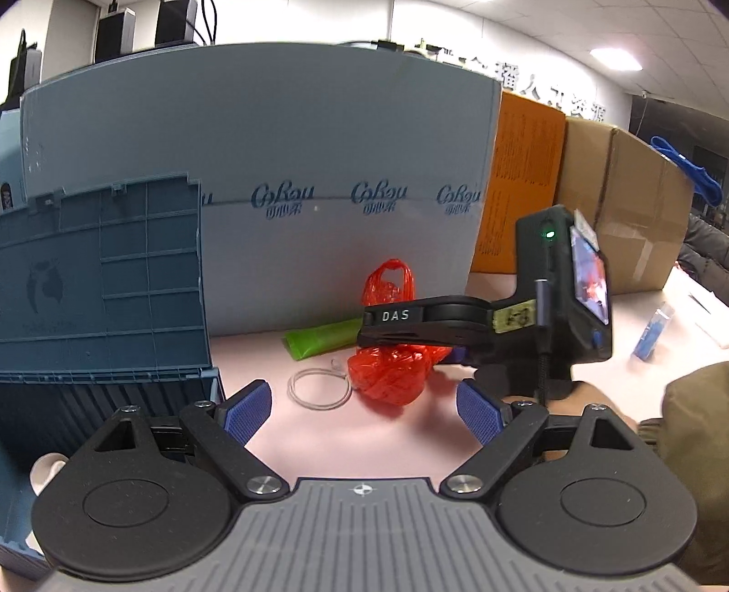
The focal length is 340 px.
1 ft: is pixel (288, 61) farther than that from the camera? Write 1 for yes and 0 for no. 0
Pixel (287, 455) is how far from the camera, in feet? 0.7 ft.
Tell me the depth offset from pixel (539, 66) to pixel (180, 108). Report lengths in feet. -10.5 ft.
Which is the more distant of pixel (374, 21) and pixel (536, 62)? Pixel (536, 62).
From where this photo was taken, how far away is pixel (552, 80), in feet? 11.6 ft.
